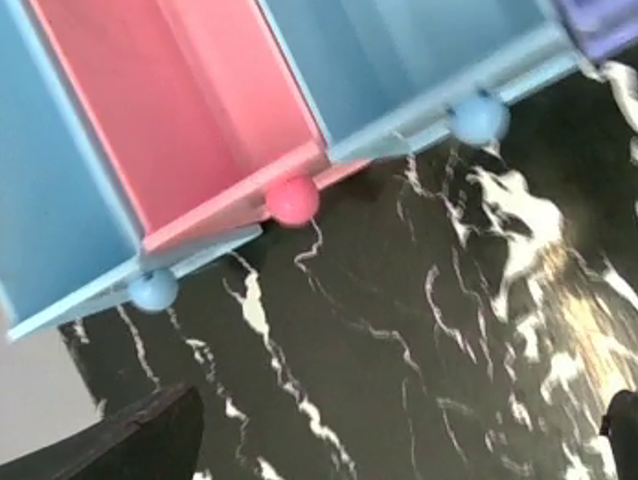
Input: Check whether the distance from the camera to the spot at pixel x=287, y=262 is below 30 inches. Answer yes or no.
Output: yes
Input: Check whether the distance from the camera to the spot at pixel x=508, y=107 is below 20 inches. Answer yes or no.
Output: yes
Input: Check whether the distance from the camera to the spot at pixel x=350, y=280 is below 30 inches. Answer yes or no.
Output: yes
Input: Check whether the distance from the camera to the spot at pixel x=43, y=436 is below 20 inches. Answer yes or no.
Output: yes
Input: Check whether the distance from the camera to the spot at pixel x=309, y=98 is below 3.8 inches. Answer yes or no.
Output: no
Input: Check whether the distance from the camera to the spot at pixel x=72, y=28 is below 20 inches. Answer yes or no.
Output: yes
